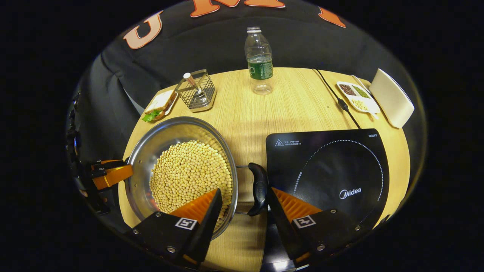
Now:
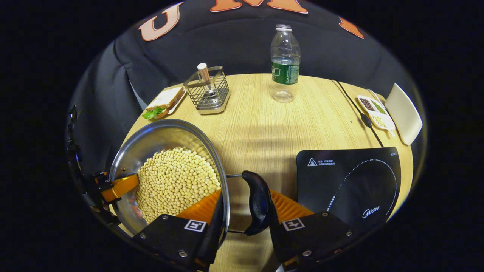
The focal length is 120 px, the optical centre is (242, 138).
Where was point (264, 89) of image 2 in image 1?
[246, 84]
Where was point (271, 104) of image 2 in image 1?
[252, 97]
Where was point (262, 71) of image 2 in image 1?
[244, 68]
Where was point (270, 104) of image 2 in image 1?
[251, 98]
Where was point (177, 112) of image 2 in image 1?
[172, 112]
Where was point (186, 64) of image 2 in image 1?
[175, 65]
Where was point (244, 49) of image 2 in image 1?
[226, 48]
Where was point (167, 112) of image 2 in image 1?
[163, 113]
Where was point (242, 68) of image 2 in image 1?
[226, 65]
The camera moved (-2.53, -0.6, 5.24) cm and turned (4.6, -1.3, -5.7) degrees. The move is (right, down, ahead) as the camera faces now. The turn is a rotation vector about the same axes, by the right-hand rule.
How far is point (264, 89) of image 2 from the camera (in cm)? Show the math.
Same point in image 1: (246, 84)
Lens distortion: too large to triangulate
Depth by eye ≈ 33.1 cm
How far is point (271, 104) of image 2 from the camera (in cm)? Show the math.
Same point in image 1: (252, 97)
Lens distortion: too large to triangulate
Depth by eye ≈ 28.7 cm
